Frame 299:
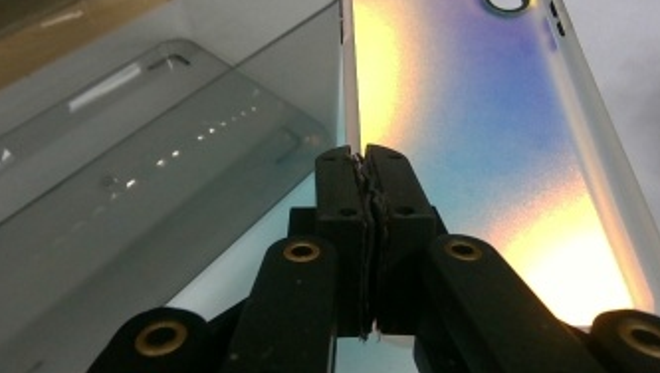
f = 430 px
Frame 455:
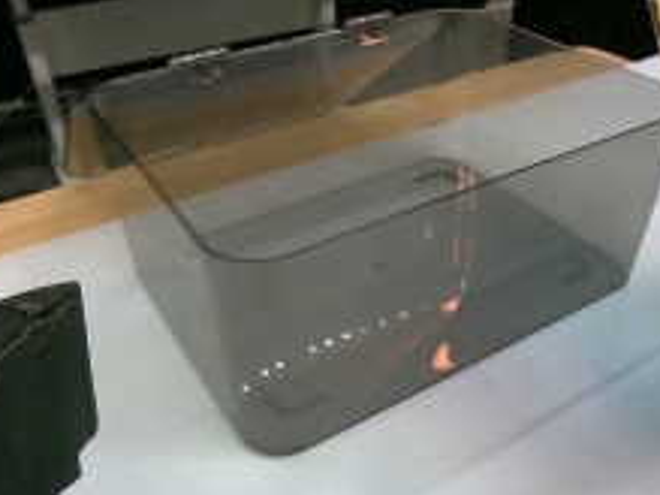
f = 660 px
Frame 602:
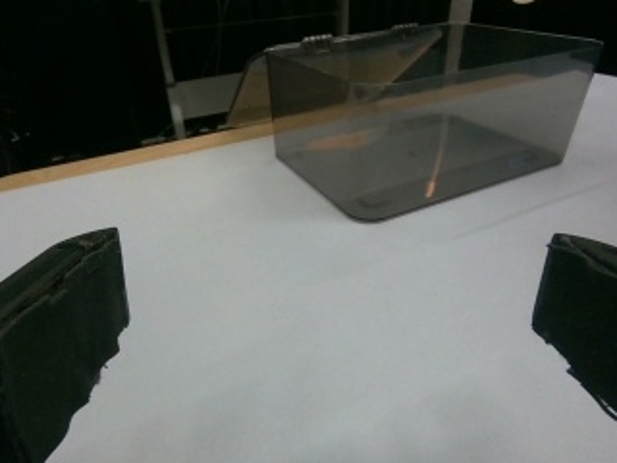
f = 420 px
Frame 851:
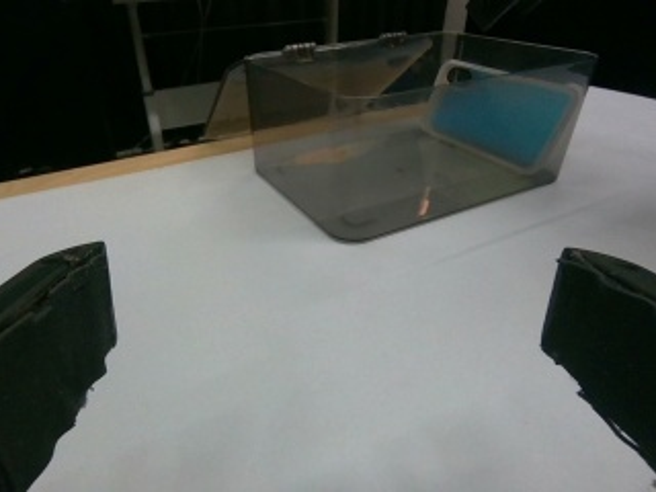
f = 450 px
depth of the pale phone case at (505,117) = 31.8 centimetres
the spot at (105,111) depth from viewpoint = 150.2 centimetres
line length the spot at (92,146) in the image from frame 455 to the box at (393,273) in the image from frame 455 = 22.7 centimetres
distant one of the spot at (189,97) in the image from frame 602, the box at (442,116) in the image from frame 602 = the spot at (189,97) in the image from frame 602
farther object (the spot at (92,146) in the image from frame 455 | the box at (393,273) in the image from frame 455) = the spot at (92,146) in the image from frame 455
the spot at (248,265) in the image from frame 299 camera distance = 21.0 centimetres
